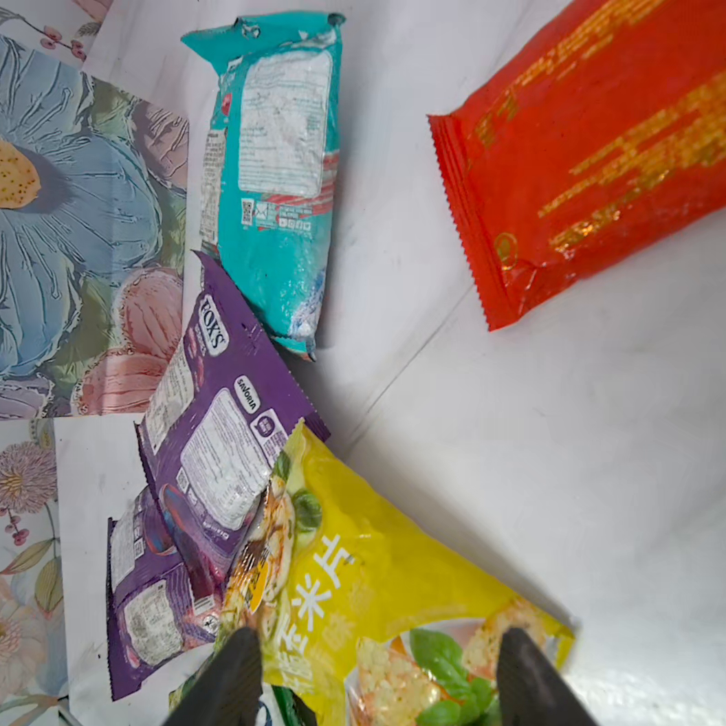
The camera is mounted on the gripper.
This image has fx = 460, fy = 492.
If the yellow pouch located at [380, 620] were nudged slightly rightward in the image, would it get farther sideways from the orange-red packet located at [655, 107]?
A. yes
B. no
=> B.
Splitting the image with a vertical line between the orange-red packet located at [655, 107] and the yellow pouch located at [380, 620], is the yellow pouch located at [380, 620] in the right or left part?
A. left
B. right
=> A.
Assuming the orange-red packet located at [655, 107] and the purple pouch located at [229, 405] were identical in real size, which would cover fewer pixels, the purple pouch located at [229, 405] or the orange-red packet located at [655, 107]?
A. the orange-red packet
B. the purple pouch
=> B.
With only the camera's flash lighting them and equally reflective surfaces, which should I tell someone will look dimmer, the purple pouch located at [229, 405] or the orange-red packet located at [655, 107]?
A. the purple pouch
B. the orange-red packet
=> A.
